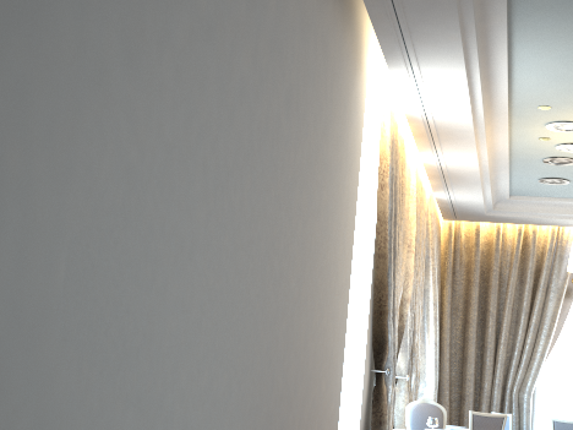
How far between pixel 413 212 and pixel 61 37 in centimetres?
1008

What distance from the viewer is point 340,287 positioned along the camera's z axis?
920 centimetres

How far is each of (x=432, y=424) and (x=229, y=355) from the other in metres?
6.46

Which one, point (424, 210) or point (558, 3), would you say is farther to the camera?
point (424, 210)

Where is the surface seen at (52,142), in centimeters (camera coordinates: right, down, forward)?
(-75, -23, 345)

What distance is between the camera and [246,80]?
5.78 m

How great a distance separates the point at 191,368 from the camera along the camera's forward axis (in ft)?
16.6

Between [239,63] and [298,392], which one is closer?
[239,63]

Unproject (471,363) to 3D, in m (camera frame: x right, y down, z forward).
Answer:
(2.89, 2.31, 16.88)

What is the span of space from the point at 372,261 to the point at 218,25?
616 cm

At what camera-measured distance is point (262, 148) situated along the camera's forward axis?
6206 mm

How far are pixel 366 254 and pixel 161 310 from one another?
21.9ft

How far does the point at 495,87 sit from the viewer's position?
35.1 ft

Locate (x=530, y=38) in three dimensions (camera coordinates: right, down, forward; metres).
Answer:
(2.08, -1.50, 9.39)

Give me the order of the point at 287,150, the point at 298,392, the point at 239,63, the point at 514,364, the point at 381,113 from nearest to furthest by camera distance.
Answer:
the point at 239,63 < the point at 287,150 < the point at 298,392 < the point at 381,113 < the point at 514,364

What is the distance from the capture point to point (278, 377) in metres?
6.96

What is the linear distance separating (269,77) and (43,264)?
3.08 meters

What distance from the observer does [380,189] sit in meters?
11.1

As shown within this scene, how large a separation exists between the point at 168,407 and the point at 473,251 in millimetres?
12980

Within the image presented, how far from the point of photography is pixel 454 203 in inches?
626

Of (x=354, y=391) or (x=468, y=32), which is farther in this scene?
(x=354, y=391)

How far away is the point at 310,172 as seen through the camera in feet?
25.0

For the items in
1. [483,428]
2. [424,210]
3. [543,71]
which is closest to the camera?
[543,71]
